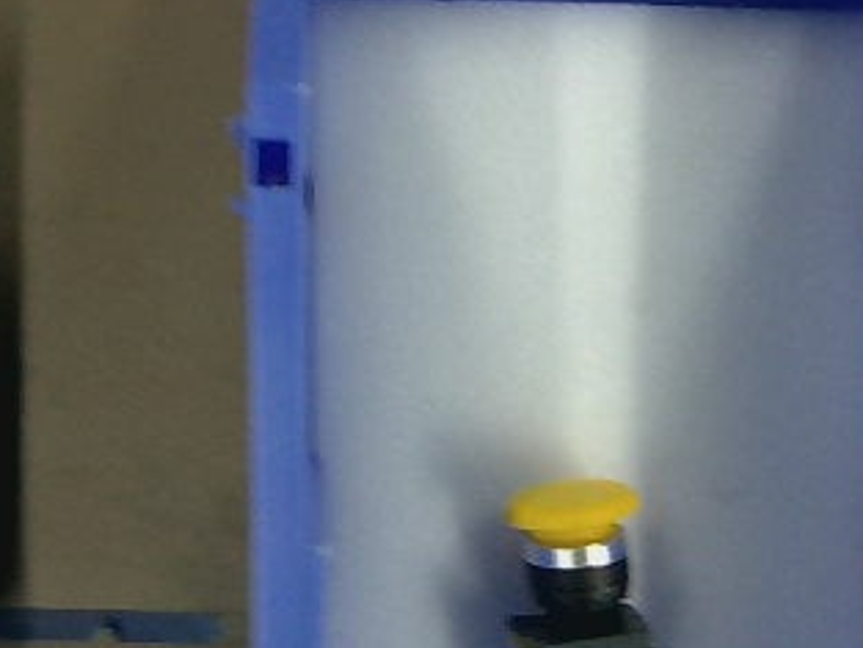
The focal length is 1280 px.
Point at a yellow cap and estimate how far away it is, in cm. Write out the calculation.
Location: (569, 514)
Opposite edges: (505, 514), (632, 514)
Apparent size = 632 - 505 = 127 px
Physical size ≈ 3.9 cm
Distance = focal length * physical size / apparent size = 1280 * 3.9 / 127 = 39.3 cm
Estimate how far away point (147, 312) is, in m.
0.421
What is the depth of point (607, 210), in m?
0.403
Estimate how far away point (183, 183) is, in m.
0.422
